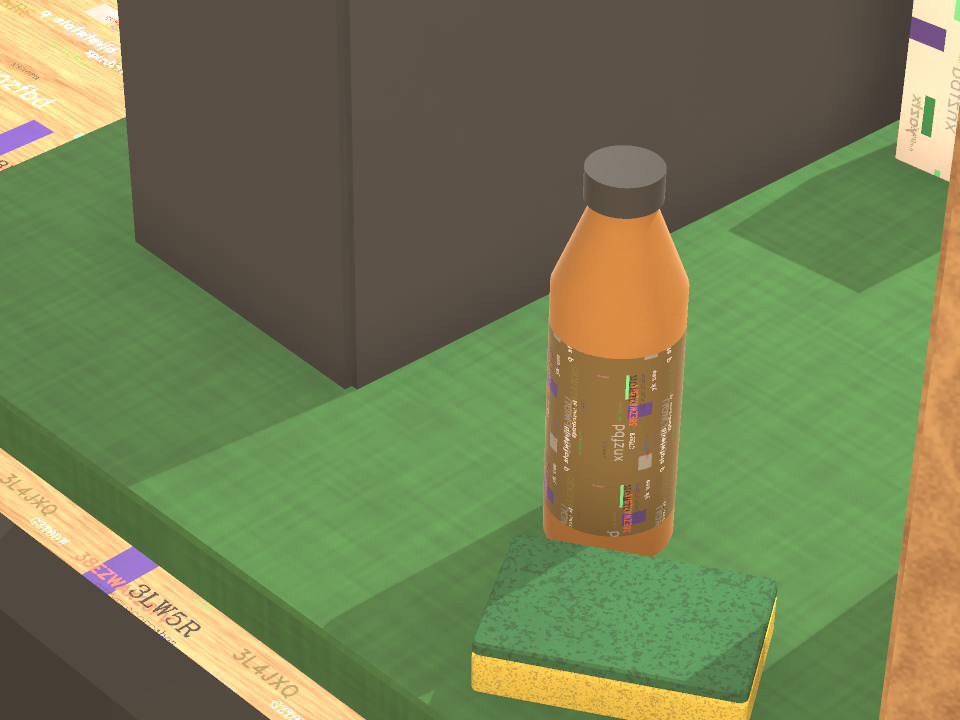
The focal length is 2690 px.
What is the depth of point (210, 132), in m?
1.150
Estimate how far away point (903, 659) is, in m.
0.844
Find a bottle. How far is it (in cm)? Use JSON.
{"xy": [616, 363], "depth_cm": 99.7}
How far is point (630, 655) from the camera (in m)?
0.974
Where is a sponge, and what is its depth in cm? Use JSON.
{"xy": [623, 633], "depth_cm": 98.4}
